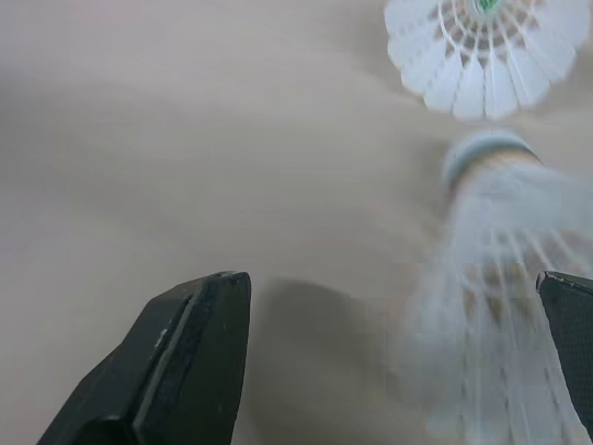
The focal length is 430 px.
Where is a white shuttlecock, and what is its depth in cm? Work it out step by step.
Pixel: (480, 48)
Edge pixels: (388, 51), (574, 51)
Size in pixels = 574 - 388 = 186 px
Actual size ≈ 6.9 cm
Depth = focal length * actual size / size in pixels = 430 * 6.9 / 186 = 16.0 cm
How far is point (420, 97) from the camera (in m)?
0.153
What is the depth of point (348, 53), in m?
0.165
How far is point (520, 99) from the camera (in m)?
0.153
